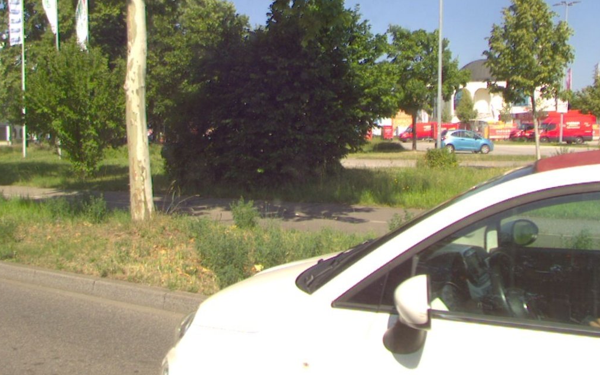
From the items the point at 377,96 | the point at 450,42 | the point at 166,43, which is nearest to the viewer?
the point at 377,96

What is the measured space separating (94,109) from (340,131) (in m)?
9.82

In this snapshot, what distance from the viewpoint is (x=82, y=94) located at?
1962 centimetres

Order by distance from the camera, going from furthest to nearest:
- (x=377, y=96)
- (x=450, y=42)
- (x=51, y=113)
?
(x=450, y=42)
(x=51, y=113)
(x=377, y=96)

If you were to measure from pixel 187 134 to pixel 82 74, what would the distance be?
5802 millimetres

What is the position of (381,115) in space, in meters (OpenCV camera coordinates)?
(2.22, -1.90, 15.95)

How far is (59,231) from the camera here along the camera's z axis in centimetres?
915

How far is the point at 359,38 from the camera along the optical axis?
51.8 feet

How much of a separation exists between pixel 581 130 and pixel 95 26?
47831mm

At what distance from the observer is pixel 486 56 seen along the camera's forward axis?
21.0 metres

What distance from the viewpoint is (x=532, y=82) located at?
19.1 metres

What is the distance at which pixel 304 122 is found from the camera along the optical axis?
1518 centimetres

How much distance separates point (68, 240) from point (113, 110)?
13.5m

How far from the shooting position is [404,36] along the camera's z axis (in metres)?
35.8

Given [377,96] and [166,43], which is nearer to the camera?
[377,96]

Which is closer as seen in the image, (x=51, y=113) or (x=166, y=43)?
(x=51, y=113)

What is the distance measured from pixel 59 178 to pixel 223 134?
6.94m

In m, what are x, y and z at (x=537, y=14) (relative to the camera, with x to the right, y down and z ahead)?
(7.86, -5.54, 19.52)

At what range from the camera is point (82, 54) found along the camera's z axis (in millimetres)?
20695

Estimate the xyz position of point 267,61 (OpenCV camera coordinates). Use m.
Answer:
(-0.80, -2.94, 13.87)

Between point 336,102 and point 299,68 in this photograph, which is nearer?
point 299,68

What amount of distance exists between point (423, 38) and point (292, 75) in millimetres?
23082

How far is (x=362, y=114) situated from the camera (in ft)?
49.7
